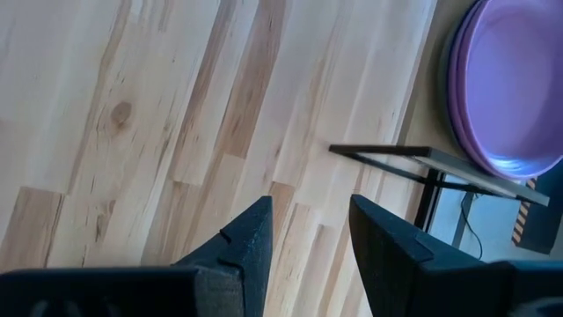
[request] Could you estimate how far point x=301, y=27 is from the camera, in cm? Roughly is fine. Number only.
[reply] 39
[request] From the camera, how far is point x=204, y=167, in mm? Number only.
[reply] 361
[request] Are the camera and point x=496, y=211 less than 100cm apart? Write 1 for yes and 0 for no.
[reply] 0
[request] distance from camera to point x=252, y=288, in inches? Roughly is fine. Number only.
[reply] 3
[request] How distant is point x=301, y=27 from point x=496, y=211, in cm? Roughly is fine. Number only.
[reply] 212
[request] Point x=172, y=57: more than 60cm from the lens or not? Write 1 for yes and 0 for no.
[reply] 0
